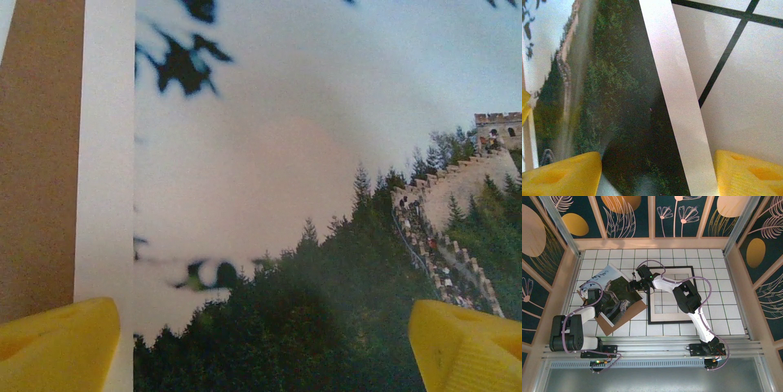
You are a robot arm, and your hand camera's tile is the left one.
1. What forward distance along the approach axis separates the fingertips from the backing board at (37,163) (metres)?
Approx. 0.023 m
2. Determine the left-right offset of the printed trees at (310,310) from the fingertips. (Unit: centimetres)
Right 1.6 cm
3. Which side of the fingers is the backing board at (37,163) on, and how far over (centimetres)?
Left 6.9 cm
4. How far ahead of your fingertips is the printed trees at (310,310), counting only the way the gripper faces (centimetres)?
Approx. 1.5 cm
